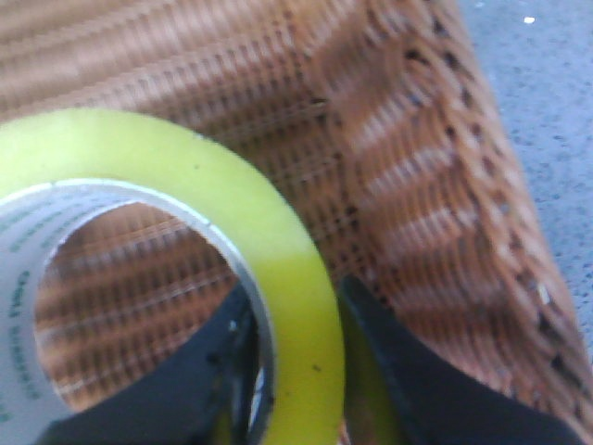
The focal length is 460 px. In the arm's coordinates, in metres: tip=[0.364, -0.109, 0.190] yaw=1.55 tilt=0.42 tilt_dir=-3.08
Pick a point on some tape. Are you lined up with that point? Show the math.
Tape: pixel (77, 164)
Going straight down, the gripper lands at: (295, 333)
Offset right in the picture: about -0.047 m
Offset up in the picture: about 0.039 m
Picture right, in the arm's axes = (cos(yaw), sin(yaw)) = (cos(1.55), sin(1.55)) = (0.021, 1.000)
Picture up, in the arm's axes = (-sin(yaw), cos(yaw)) = (-1.000, 0.021)
Move = offset right * picture right + offset up * picture up = -0.047 * (0.021, 1.000) + 0.039 * (-1.000, 0.021) = (-0.040, -0.046) m
Target = tip + move = (0.364, -0.109) + (-0.040, -0.046) = (0.324, -0.155) m
Distance to move = sqrt((-0.040)^2 + (-0.046)^2) = 0.061 m
Lined up (within 0.02 m)? 0.061 >= 0.02, so no
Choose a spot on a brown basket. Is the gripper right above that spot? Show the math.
Brown basket: pixel (357, 101)
Going straight down, the gripper lands at: (295, 333)
Offset right in the picture: about 0.019 m
Offset up in the picture: about 0.073 m
Picture right, in the arm's axes = (cos(yaw), sin(yaw)) = (cos(1.55), sin(1.55)) = (0.021, 1.000)
Picture up, in the arm's axes = (-sin(yaw), cos(yaw)) = (-1.000, 0.021)
Move = offset right * picture right + offset up * picture up = 0.019 * (0.021, 1.000) + 0.073 * (-1.000, 0.021) = (-0.073, 0.021) m
Target = tip + move = (0.364, -0.109) + (-0.073, 0.021) = (0.291, -0.088) m
Distance to move = sqrt((-0.073)^2 + 0.021^2) = 0.076 m
Lined up (within 0.02 m)? 0.076 >= 0.02, so no
